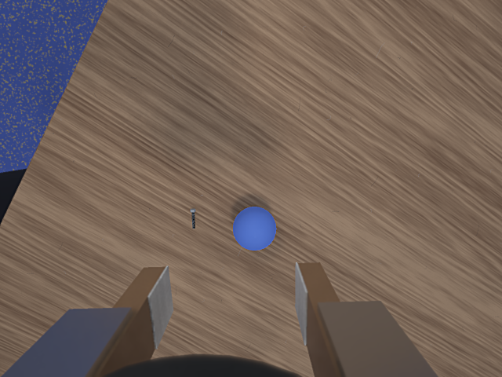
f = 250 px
[request] Would the tool's pointing direction hit within 5cm of the surface at (248, 133)?
A) No
B) Yes
[reply] A)
[request] To get the tool pointing straight at the surface at (261, 18), which way do I go and by how much?
A) right: 1.7cm, up: 15.8cm
B) right: 1.7cm, down: 15.8cm
[reply] A)
[request] Give the along-axis distance from the fingertip plane to the bolt at (193, 217).
A) 13.5cm
B) 27.7cm
[reply] A)
[request] Distance, please: fingertips to the ball at (254, 228).
A) 10.2cm
B) 22.2cm
[reply] A)
[request] how much the gripper must go left-right, up-down and front-back for touching the surface at (401, 33)?
A) left: 13.7cm, up: 14.8cm, forward: 14.5cm
B) right: 13.7cm, down: 14.8cm, forward: 14.5cm
C) right: 13.7cm, up: 14.8cm, forward: 14.5cm
D) left: 13.7cm, down: 14.8cm, forward: 14.5cm
[reply] C)
[request] how far ahead along the gripper direction is the surface at (261, 18)
A) 27.5cm
B) 53.0cm
C) 14.3cm
D) 102.3cm
[reply] C)
[request] Determine the left-right offset of the bolt at (193, 217) from the fingertips.
A) left: 4.8cm
B) right: 4.8cm
[reply] A)
